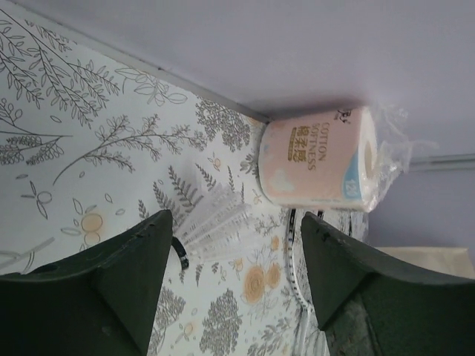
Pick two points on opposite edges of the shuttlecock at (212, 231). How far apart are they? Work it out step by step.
Actual size ≈ 6.1 cm
Edges: (205, 196), (219, 260)
Size in the image = √((219 - 205)² + (260 - 196)²) = 66 px
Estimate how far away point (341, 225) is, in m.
0.526
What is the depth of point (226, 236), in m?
0.274
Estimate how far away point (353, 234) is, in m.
0.613
